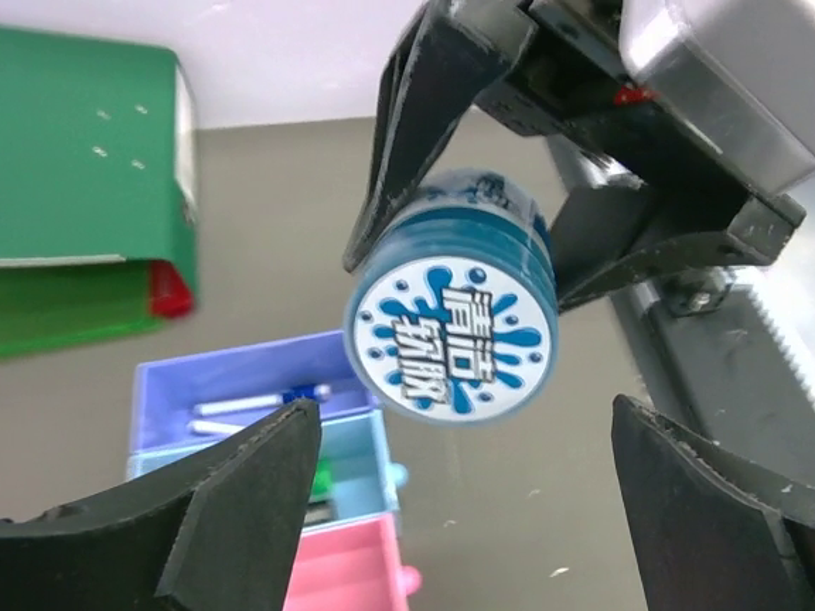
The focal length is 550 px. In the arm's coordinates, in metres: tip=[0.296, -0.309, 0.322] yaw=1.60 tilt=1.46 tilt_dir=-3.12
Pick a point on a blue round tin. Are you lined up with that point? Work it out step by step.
Blue round tin: pixel (453, 311)
Spot straight below the gripper: (462, 596)
Gap right in the image ~ -0.002 m
Gap up in the image ~ 0.027 m
Image right, in the arm's axes = (cos(yaw), sin(yaw)) = (cos(1.60), sin(1.60)) = (-0.029, 1.000)
Image up, in the arm's axes = (-sin(yaw), cos(yaw)) = (-1.000, -0.029)
Move = gap right * image right + gap up * image up = -0.002 * (-0.029, 1.000) + 0.027 * (-1.000, -0.029) = (-0.027, -0.003) m
Goal = tip + move = (0.296, -0.309) + (-0.027, -0.003) = (0.269, -0.312) m
Distance to move = sqrt((-0.027)**2 + (-0.003)**2) = 0.027 m
Lined up (within 0.02 m)? 0.027 >= 0.02, so no
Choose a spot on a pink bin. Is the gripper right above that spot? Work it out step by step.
Pink bin: pixel (345, 604)
Spot straight below the gripper: (462, 596)
Gap right in the image ~ -0.082 m
Gap up in the image ~ -0.007 m
Image right, in the arm's axes = (cos(yaw), sin(yaw)) = (cos(1.60), sin(1.60)) = (-0.029, 1.000)
Image up, in the arm's axes = (-sin(yaw), cos(yaw)) = (-1.000, -0.029)
Move = gap right * image right + gap up * image up = -0.082 * (-0.029, 1.000) + (-0.007) * (-1.000, -0.029) = (0.009, -0.082) m
Goal = tip + move = (0.296, -0.309) + (0.009, -0.082) = (0.305, -0.391) m
Distance to move = sqrt(0.009**2 + (-0.082)**2) = 0.082 m
Lined up (within 0.02 m)? 0.082 >= 0.02, so no
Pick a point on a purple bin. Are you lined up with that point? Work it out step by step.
Purple bin: pixel (170, 385)
Spot straight below the gripper: (462, 596)
Gap right in the image ~ -0.230 m
Gap up in the image ~ 0.143 m
Image right, in the arm's axes = (cos(yaw), sin(yaw)) = (cos(1.60), sin(1.60)) = (-0.029, 1.000)
Image up, in the arm's axes = (-sin(yaw), cos(yaw)) = (-1.000, -0.029)
Move = gap right * image right + gap up * image up = -0.230 * (-0.029, 1.000) + 0.143 * (-1.000, -0.029) = (-0.136, -0.234) m
Goal = tip + move = (0.296, -0.309) + (-0.136, -0.234) = (0.160, -0.543) m
Distance to move = sqrt((-0.136)**2 + (-0.234)**2) = 0.271 m
Lined up (within 0.02 m)? 0.271 >= 0.02, so no
